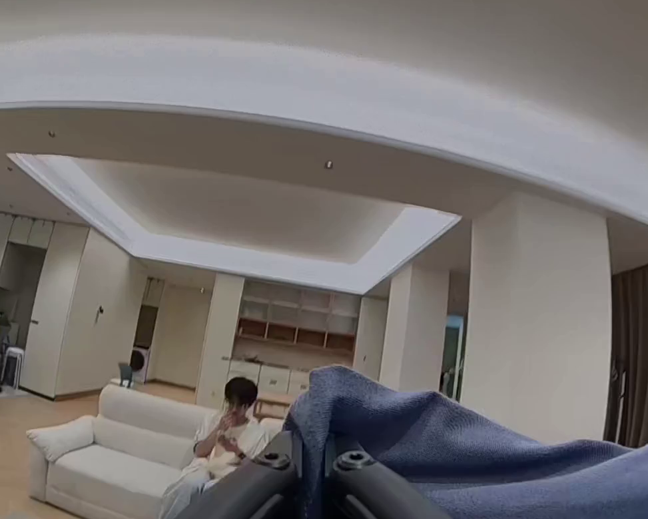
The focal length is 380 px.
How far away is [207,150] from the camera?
88.60 inches

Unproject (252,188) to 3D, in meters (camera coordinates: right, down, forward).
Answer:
(-0.663, -0.663, 3.419)

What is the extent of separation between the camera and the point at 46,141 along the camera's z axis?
2.218m

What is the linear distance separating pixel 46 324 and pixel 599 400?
5773 millimetres

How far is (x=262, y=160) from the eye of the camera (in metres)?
2.297

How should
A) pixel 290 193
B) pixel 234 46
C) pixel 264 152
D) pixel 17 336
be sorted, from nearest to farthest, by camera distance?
1. pixel 234 46
2. pixel 264 152
3. pixel 290 193
4. pixel 17 336

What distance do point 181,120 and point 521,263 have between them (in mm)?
2088

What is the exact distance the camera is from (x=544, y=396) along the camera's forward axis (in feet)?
5.922

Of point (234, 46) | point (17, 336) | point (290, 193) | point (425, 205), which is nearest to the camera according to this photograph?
point (234, 46)

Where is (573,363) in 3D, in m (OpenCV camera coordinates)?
(1.481, 0.601, 1.871)

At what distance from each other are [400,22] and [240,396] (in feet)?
7.214

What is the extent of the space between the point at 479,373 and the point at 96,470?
2.373m

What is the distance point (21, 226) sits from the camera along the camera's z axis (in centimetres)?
431.1

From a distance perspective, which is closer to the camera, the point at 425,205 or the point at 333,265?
the point at 425,205

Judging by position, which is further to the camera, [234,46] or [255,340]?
[255,340]

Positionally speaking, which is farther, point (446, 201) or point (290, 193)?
point (290, 193)

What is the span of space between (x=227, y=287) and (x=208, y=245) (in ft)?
2.400

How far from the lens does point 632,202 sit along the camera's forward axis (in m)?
2.143

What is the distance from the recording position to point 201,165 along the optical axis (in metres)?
2.457

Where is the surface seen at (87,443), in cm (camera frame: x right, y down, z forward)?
(-159.2, 123.2, 202.2)

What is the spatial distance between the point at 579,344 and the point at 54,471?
318.0 cm

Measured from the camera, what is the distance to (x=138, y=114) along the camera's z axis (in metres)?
1.891

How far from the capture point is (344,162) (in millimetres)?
2198
